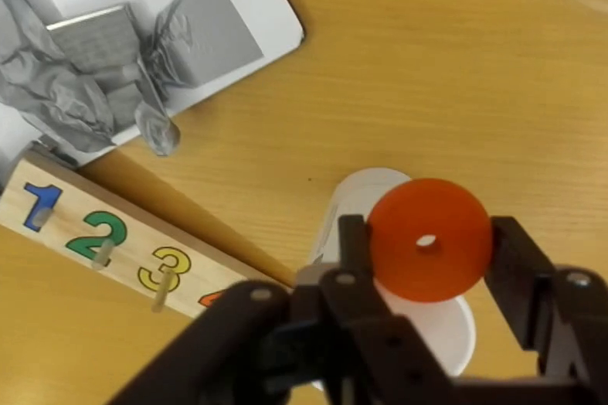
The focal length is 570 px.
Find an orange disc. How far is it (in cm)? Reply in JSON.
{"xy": [428, 219], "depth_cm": 15.7}
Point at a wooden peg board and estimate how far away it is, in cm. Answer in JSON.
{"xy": [92, 219], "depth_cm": 33.6}
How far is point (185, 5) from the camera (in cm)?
28.9
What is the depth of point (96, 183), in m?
0.355
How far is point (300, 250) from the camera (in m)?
0.369
